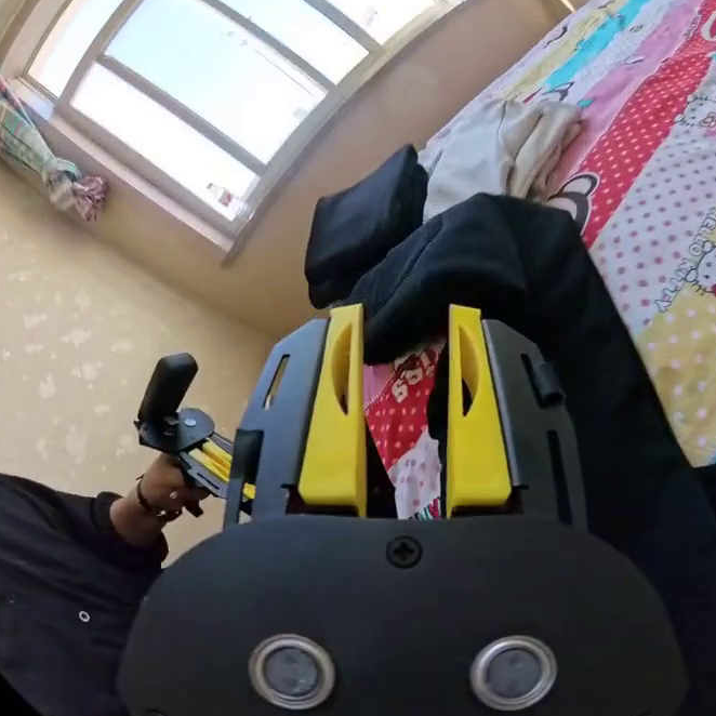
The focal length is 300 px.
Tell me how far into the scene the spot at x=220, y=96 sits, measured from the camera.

999 mm.

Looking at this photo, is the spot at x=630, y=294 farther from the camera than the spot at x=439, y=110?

No.

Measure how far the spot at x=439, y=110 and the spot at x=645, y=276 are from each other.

1246 mm.

